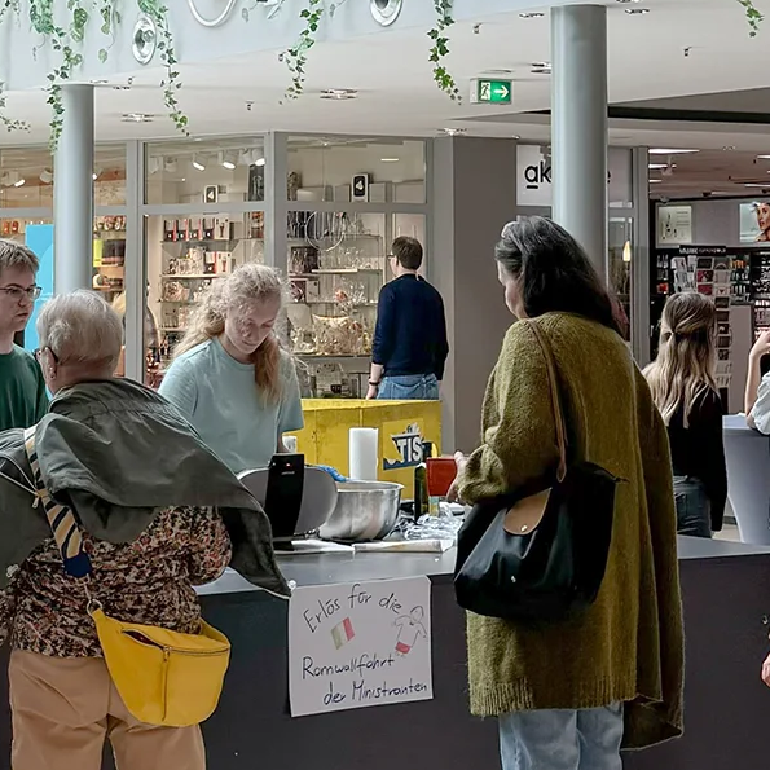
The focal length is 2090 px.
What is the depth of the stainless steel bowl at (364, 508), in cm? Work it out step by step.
Endpoints: (327, 513), (399, 513)
Physical size ≈ 19.8 cm
Apparent size = 399 - 327 = 72 px
Depth = focal length × physical size / apparent size = 2090 × 19.8 / 72 = 574.8 cm
